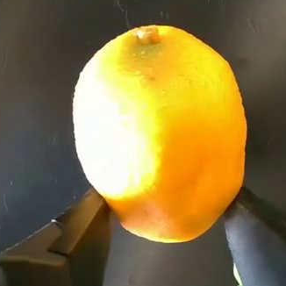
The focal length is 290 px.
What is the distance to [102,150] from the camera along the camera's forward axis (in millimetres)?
80

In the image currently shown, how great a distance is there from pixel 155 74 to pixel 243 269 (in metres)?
0.062

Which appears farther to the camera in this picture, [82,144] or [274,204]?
[274,204]

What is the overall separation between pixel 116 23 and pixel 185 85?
0.061m

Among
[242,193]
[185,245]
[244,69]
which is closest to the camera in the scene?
[242,193]

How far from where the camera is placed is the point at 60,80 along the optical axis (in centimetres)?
13.0

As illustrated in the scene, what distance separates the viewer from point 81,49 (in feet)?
0.409

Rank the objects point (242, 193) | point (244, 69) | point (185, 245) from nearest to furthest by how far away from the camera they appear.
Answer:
point (242, 193) → point (244, 69) → point (185, 245)

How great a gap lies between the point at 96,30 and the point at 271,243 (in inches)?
4.06

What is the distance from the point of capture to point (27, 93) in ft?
0.443

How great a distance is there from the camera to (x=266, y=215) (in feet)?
0.258

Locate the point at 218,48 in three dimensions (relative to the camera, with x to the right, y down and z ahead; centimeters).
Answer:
(3.0, -3.8, 11.4)

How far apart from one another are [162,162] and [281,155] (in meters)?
0.074

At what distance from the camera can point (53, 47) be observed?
4.98 inches

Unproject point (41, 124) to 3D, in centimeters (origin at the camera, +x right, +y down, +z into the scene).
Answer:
(-4.9, -0.9, 13.9)

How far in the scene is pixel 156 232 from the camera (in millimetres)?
86

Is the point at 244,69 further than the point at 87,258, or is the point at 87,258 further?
the point at 244,69

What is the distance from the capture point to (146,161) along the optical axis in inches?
2.92

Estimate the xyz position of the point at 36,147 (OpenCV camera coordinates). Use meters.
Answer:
(-0.054, 0.003, 0.143)

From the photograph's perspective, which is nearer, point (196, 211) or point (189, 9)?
point (196, 211)

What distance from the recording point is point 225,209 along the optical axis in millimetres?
91

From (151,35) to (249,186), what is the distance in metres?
0.083

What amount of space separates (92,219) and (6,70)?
3.77 inches
